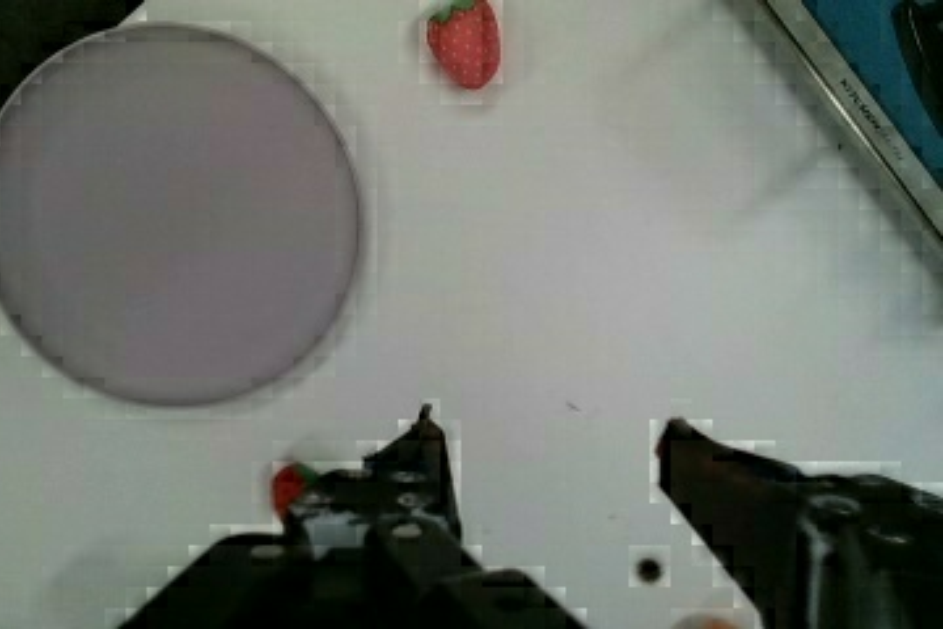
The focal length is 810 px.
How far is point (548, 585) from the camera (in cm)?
52.4
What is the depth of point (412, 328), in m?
0.53
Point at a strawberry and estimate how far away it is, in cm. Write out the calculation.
Location: (464, 43)
Edges: (428, 45), (499, 45)
Size in pixels = 499 - 428 = 71 px
True size ≈ 4.5 cm
Distance = focal length * true size / size in pixels = 810 * 4.5 / 71 = 51.3 cm
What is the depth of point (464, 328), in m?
0.53
